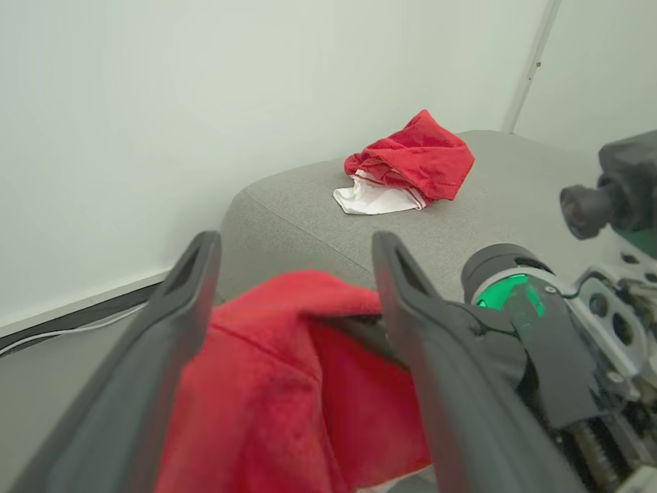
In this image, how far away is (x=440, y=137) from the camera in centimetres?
55.1

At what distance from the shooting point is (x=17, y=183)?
18.71 inches

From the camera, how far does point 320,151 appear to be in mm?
922

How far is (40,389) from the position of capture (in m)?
0.536

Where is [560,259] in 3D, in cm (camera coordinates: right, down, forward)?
(28.7, 1.5, 51.8)

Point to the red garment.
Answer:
(267,402)

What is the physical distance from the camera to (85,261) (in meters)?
0.611

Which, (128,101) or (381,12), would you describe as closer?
(128,101)

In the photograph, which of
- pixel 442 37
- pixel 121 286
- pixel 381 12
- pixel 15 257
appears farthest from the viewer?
pixel 442 37

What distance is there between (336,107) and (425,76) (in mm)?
361

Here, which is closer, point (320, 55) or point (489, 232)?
point (489, 232)

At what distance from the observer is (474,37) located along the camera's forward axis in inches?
45.95

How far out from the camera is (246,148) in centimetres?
75.0

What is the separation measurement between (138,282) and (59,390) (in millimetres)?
222

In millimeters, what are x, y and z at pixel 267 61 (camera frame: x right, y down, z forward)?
(-109, -334, 679)

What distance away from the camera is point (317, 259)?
1.652ft

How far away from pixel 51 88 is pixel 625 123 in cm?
150.9

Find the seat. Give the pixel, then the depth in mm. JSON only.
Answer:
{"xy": [491, 223], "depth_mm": 556}

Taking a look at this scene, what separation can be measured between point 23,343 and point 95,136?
35.7 centimetres
